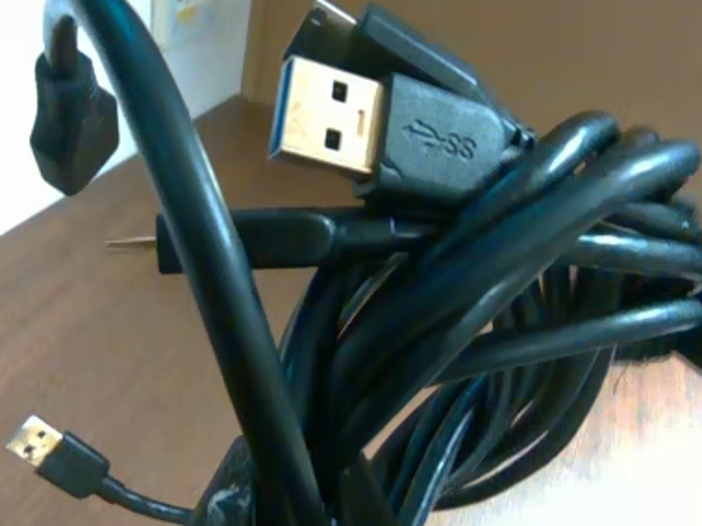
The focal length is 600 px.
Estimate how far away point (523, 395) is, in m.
0.134
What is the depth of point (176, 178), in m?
0.067
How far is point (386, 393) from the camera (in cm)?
9.2
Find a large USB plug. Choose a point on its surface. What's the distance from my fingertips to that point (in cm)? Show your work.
Where the fingertips would meet: pixel (302, 471), depth ≈ 9.5 cm
Large USB plug: pixel (345, 110), depth ≈ 9.3 cm
Forward = object depth - fingertip depth = 9.3 - 9.5 = -0.2 cm
Right of the fingertips ≈ 0.7 cm
Down from the fingertips ≈ -5.7 cm
Distance = √(forward² + right² + down²) = √((-0.2)² + 0.7² + (-5.7)²) = 5.7 cm
